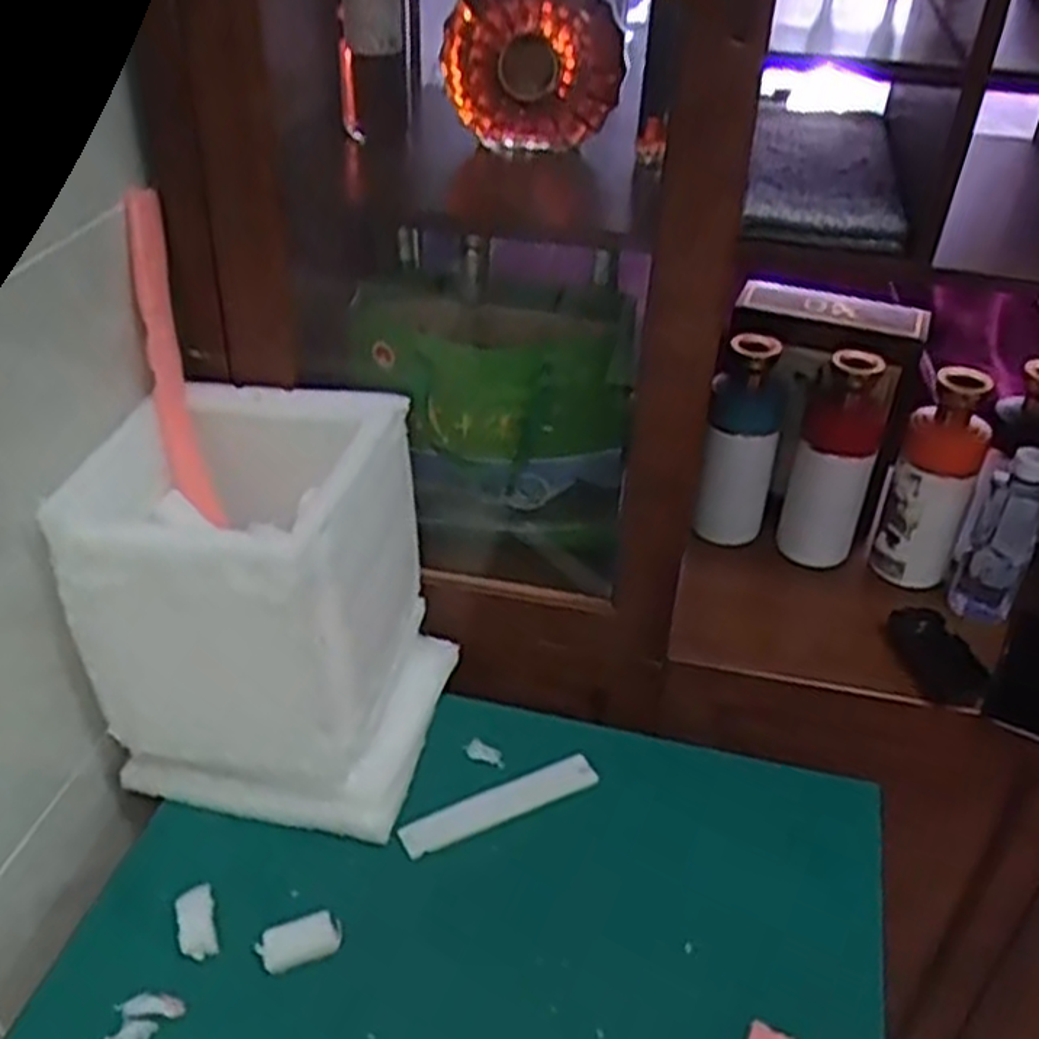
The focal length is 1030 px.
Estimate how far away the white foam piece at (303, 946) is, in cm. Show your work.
Opposite edges: (255, 953), (339, 922)
Actual span ≈ 6.6 cm
Span in the image = sqrt((339 - 255)^2 + (953 - 922)^2) = 90 px
Distance from the camera = focal length * actual span / span in the image = 1030 * 6.6 / 90 = 75.5 cm
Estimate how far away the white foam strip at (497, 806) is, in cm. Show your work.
Opposite edges: (402, 845), (592, 766)
Actual span ≈ 17.2 cm
Span in the image = sqrt((592 - 402)^2 + (845 - 766)^2) = 206 px
Distance from the camera = focal length * actual span / span in the image = 1030 * 17.2 / 206 = 86.0 cm
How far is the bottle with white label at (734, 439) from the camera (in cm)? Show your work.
Opposite edges: (757, 333), (727, 546)
Actual span ≈ 22.0 cm
Span in the image = sqrt((757 - 727)^2 + (546 - 333)^2) = 215 px
Distance from the camera = focal length * actual span / span in the image = 1030 * 22.0 / 215 = 105.4 cm
